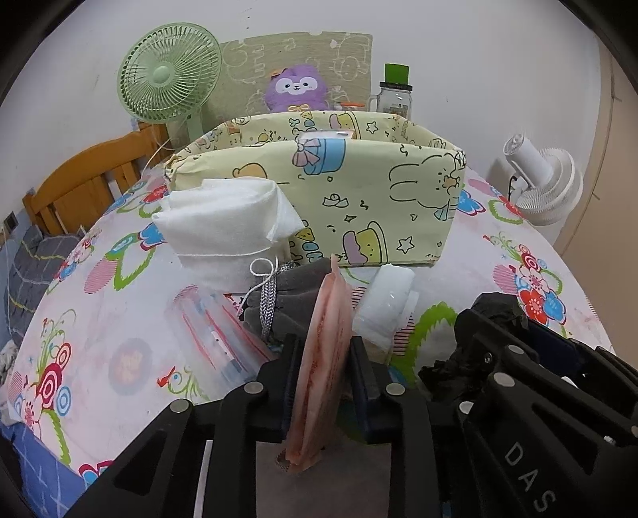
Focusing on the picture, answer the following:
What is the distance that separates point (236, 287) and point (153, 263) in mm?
128

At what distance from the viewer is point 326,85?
1.547 ft

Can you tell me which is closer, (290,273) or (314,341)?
(314,341)

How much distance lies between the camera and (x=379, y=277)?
0.526 ft

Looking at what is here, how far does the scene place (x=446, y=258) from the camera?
197 mm

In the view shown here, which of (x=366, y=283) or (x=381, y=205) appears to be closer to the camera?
(x=381, y=205)

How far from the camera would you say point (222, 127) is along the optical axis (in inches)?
7.86

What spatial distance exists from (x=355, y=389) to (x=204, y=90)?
0.503 m

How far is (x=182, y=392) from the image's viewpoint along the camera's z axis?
0.121 m

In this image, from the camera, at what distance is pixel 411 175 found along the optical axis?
12.9cm

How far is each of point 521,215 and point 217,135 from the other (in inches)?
15.92

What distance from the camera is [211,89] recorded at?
32.0 centimetres

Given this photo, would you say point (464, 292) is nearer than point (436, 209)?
No

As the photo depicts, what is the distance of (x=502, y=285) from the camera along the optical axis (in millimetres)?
173

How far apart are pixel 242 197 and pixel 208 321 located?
95 mm

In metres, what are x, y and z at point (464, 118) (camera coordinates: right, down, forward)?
(0.418, -0.470, 0.513)

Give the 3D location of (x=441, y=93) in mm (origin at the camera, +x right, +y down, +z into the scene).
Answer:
(328, -507, 469)
